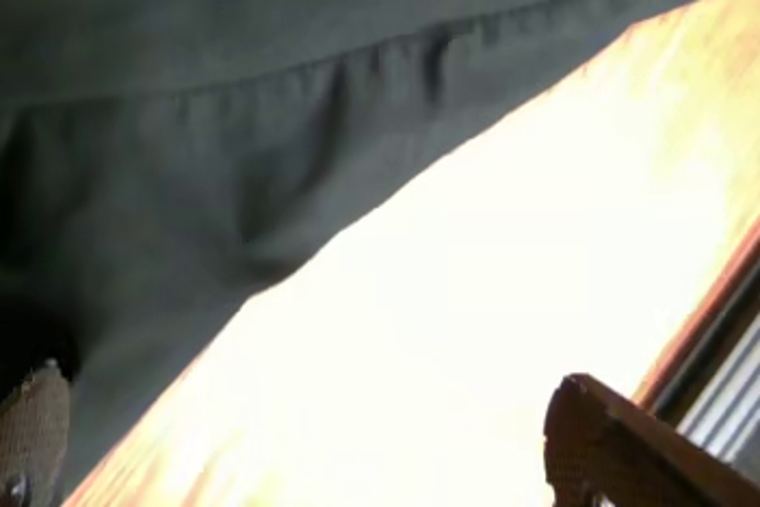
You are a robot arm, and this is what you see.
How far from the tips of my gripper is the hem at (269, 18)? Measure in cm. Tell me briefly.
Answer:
The gap between the jaw tips and the hem at (269, 18) is about 8.9 cm.
